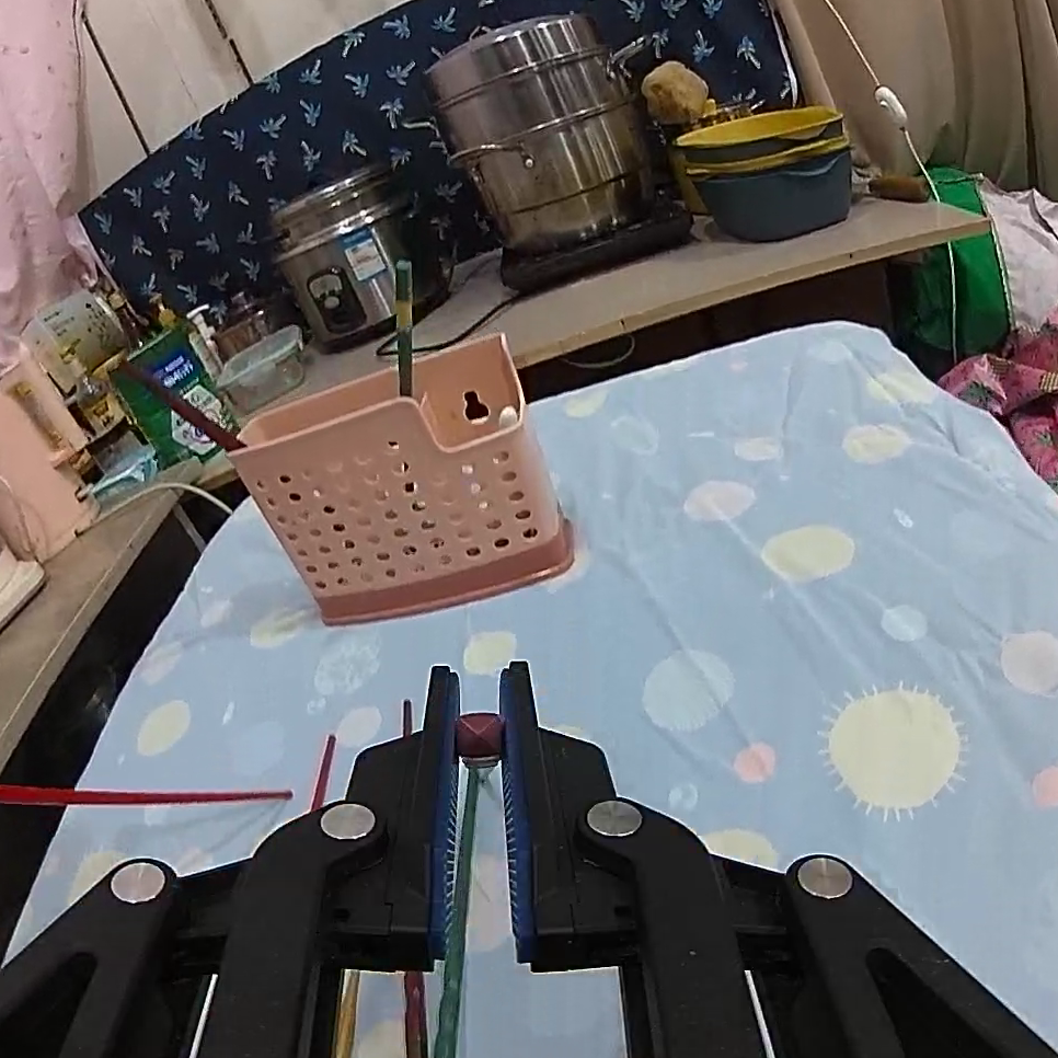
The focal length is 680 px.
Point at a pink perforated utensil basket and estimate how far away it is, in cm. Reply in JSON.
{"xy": [413, 497], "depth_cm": 40.8}
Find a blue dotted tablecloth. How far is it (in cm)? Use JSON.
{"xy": [862, 574], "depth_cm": 32.2}
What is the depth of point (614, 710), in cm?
32.2
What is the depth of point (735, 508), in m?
0.41
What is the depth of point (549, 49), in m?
0.72
